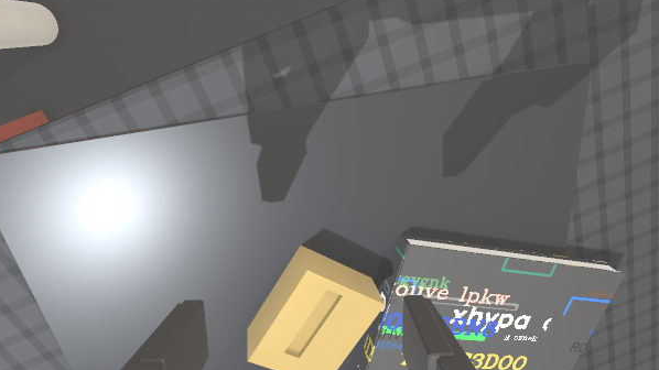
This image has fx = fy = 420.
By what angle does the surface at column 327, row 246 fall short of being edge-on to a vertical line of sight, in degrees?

90

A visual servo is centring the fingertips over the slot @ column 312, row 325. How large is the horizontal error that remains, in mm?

47

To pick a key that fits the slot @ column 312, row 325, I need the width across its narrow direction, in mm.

10

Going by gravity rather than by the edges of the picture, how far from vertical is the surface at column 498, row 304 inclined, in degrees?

90

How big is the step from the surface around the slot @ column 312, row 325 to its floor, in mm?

4

